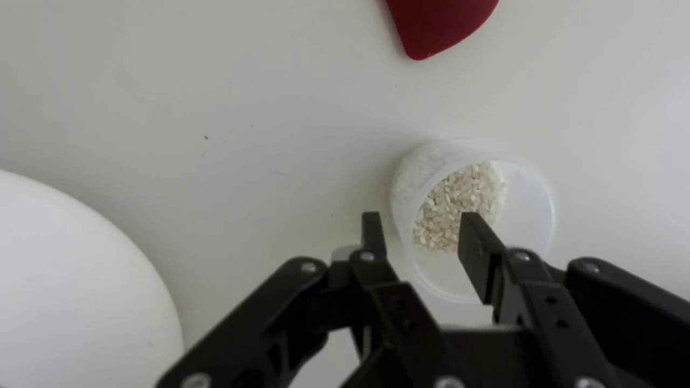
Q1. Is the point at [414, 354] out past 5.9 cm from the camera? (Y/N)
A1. Y

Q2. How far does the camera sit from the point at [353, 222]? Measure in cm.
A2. 22.9 cm.

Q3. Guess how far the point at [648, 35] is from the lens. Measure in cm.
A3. Maybe 21.8 cm.

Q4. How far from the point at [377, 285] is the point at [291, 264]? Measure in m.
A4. Close to 0.030 m.

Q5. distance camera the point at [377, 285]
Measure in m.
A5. Depth: 0.103 m.

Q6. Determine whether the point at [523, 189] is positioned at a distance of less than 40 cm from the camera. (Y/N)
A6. Y

